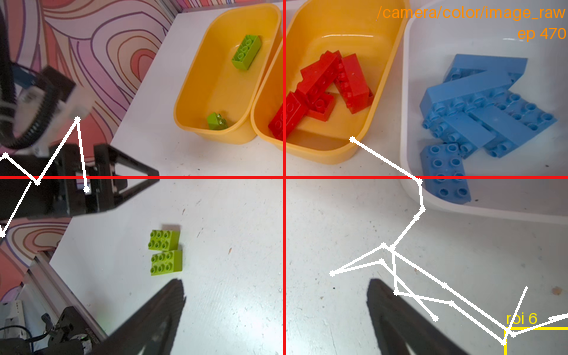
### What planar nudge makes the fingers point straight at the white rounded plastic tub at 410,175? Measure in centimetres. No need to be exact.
Right by 14 centimeters; up by 0 centimeters.

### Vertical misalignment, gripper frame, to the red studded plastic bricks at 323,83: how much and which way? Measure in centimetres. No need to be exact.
Up by 7 centimeters.

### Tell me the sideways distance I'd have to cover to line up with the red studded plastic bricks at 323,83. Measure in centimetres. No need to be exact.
Right by 8 centimeters.

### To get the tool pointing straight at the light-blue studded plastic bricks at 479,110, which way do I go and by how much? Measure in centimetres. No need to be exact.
Right by 23 centimeters; up by 5 centimeters.

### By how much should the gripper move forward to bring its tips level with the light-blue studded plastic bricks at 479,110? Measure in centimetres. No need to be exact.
16 centimeters.

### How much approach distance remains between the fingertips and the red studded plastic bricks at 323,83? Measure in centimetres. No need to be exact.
25 centimeters.

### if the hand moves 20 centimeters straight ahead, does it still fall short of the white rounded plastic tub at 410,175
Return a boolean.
False

